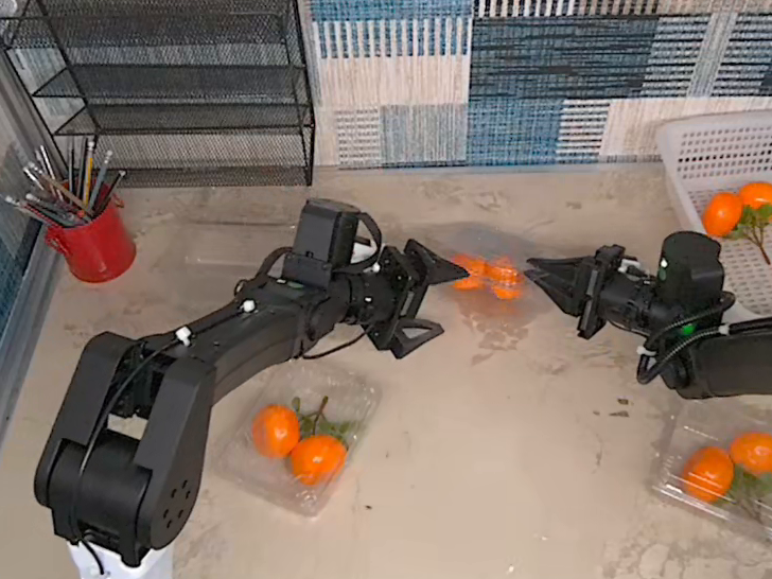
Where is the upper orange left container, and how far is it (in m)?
(276, 424), 0.899 m
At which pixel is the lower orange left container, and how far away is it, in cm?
(315, 459), 88.0 cm
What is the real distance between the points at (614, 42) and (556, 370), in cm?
45.9
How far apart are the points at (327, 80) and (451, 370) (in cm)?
44.9
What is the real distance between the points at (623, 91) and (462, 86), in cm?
23.4
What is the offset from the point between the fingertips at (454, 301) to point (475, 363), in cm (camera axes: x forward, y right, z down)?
8.0, 3.1, 8.3
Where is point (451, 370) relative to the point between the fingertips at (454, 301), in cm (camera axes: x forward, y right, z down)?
7.9, 0.0, 9.2
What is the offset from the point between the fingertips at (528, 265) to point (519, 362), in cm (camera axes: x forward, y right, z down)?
6.3, -0.3, 12.4
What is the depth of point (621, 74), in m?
1.15
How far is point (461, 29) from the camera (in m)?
1.09
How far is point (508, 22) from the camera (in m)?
1.08
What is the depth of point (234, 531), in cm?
88.8
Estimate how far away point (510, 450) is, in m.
0.94
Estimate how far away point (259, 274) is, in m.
0.80
